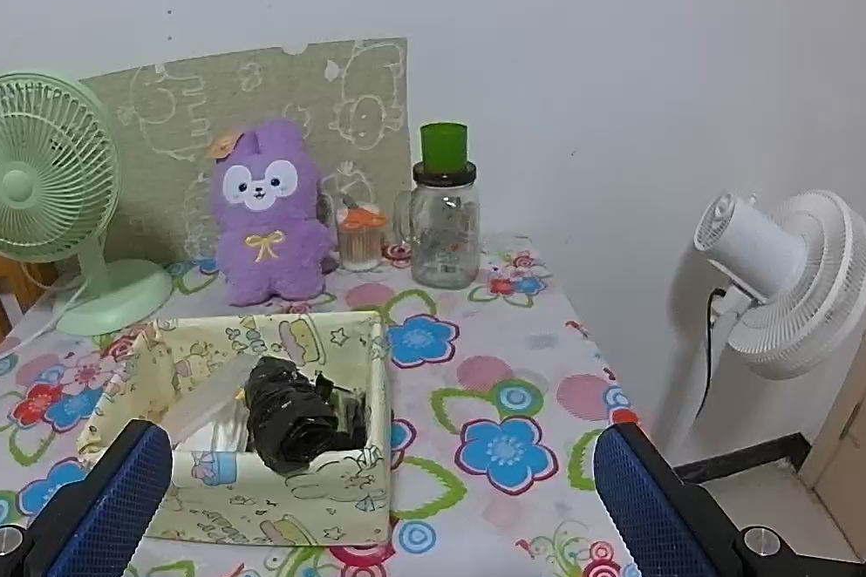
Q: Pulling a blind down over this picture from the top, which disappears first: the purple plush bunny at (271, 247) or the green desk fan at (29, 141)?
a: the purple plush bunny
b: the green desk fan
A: b
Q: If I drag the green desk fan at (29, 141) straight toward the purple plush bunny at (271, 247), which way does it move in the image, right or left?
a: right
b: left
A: a
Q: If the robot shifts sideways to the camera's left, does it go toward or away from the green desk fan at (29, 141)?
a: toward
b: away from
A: a
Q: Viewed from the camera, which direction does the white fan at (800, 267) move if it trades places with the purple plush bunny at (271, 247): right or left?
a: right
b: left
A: b
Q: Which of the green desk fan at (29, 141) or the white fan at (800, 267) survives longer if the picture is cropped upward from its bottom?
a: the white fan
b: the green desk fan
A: b
